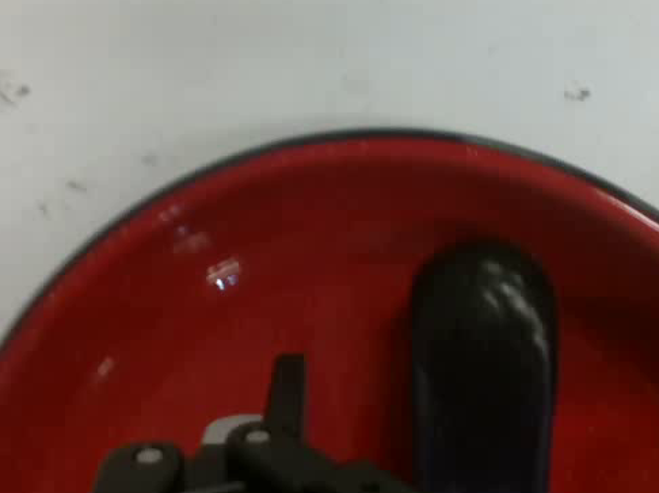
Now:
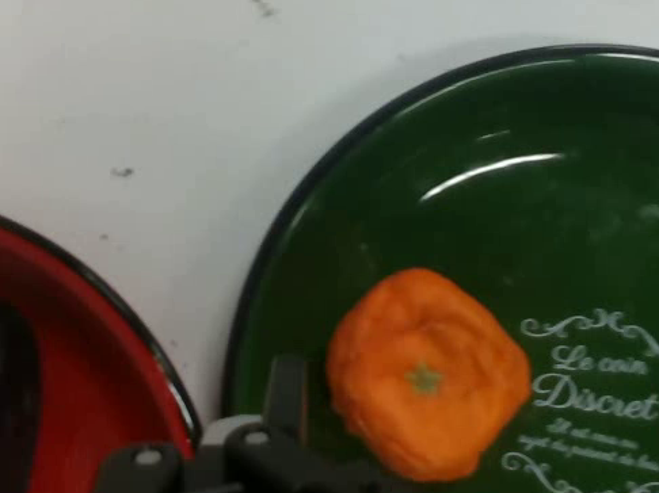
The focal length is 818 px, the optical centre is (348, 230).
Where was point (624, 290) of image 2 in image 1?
out of view
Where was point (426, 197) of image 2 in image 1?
out of view
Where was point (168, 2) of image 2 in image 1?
out of view
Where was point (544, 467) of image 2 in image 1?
out of view
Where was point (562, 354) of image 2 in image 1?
out of view
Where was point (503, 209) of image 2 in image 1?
out of view
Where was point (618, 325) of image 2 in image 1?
out of view
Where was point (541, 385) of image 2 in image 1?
out of view
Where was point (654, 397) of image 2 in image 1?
out of view
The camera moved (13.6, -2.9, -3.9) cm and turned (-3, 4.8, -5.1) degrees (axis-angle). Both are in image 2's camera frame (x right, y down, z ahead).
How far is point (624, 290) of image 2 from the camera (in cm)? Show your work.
Match in image 1: out of view, so can't triangulate
Depth by eye: about 27.8 cm
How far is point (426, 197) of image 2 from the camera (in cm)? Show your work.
Match in image 1: out of view, so can't triangulate
Depth by eye: about 28.4 cm
